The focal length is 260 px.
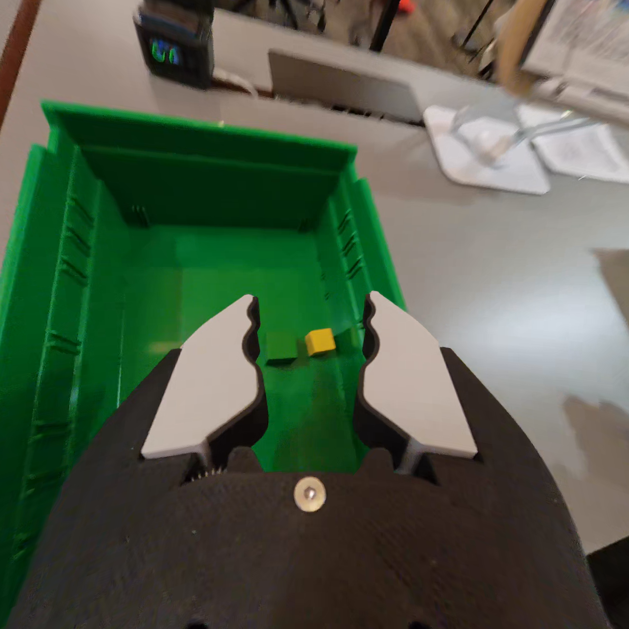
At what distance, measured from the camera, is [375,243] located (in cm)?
19.7

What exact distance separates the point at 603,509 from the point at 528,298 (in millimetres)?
245

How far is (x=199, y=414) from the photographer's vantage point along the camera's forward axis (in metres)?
0.069

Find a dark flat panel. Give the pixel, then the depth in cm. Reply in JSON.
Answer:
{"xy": [343, 88], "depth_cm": 42.1}

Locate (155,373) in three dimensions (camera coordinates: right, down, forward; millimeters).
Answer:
(-49, 18, 82)

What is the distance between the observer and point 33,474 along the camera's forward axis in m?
0.124

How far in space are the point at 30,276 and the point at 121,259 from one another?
9.9 cm

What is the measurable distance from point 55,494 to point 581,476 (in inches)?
18.12

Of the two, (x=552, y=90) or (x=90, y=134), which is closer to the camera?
(x=90, y=134)

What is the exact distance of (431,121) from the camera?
448 mm

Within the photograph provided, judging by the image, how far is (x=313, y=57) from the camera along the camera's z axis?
429 mm

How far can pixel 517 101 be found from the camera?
1.858ft

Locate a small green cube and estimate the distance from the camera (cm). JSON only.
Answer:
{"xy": [280, 345], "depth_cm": 22.2}

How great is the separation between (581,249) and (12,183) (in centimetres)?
74.3

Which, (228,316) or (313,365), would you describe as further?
(313,365)

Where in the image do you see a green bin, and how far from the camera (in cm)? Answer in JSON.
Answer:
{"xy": [64, 258], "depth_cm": 15.7}

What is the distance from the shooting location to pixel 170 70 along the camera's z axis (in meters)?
0.317

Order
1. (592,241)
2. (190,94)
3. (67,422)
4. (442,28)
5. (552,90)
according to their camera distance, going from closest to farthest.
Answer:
(67,422) < (552,90) < (190,94) < (592,241) < (442,28)

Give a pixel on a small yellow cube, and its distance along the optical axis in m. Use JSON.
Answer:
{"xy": [320, 342], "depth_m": 0.236}

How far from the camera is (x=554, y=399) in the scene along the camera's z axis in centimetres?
31.6

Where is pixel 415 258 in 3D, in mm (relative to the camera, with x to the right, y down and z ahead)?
(129, -71, 337)

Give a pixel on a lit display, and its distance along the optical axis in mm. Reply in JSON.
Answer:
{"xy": [175, 51], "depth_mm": 301}
